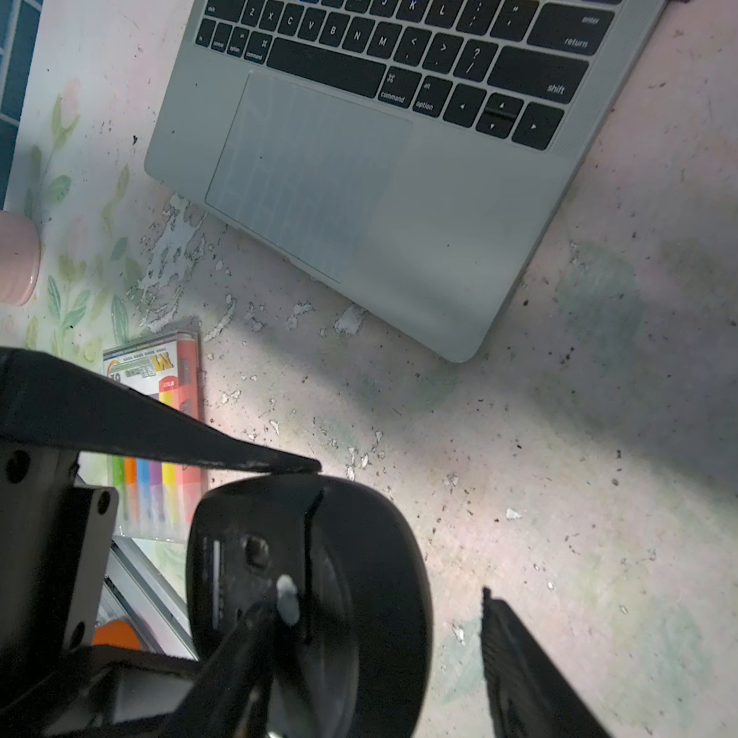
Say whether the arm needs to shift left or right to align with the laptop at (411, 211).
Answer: right
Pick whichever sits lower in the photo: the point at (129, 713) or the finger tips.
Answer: the point at (129, 713)
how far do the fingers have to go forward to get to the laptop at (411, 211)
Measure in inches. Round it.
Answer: 7in
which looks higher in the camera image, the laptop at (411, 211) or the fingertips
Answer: the laptop at (411, 211)
